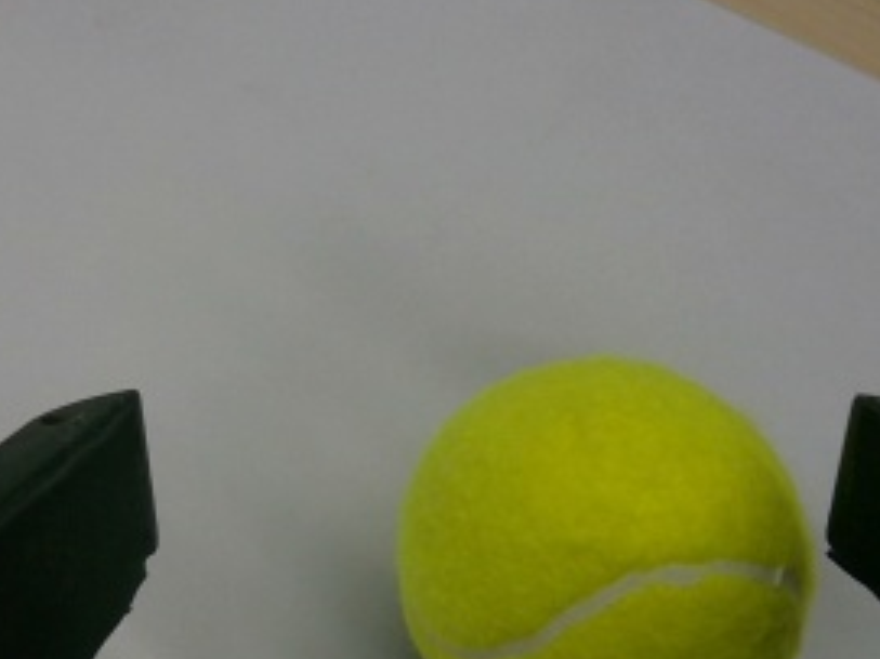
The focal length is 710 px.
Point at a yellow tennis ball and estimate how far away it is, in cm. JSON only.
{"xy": [612, 559], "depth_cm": 9.1}
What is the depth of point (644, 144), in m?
0.211
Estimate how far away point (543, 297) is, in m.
0.183
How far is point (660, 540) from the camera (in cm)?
9.1
